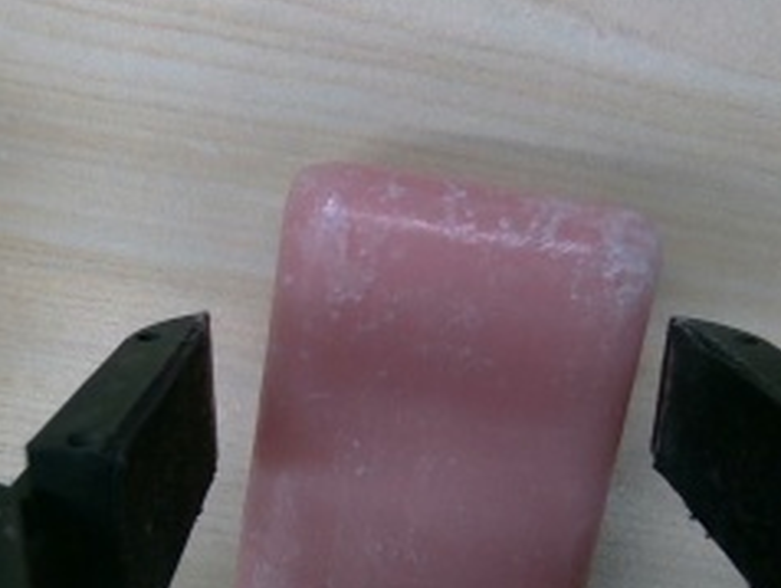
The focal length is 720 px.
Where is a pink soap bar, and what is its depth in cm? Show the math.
Position in the image: (464, 297)
Opposite edges: (261, 408), (611, 465)
Apparent span = √((611 − 261)² + (465 − 408)²) = 355 px
Real span ≈ 5.0 cm
Distance from the camera = focal length × real span ÷ apparent span = 720 × 5.0 ÷ 355 = 10.1 cm
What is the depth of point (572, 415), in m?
0.098
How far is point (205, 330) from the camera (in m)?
0.094
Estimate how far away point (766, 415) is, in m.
0.075
